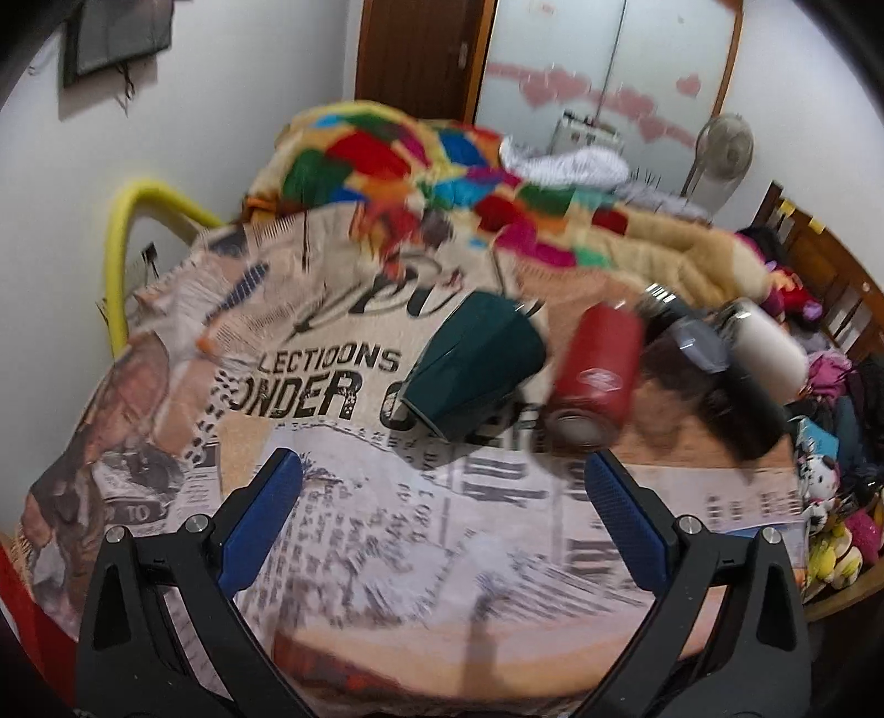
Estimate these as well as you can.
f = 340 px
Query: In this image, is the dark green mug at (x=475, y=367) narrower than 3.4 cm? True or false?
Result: False.
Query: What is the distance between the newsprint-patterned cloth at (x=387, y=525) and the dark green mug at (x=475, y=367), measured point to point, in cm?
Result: Straight line: 10.8 cm.
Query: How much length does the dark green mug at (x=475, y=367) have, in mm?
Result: Probably 89 mm.
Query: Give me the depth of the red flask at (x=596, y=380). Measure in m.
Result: Around 0.194 m.
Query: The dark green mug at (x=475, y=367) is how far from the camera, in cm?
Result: Maybe 19.4 cm.
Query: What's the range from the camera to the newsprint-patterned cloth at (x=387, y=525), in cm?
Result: Roughly 18.3 cm.
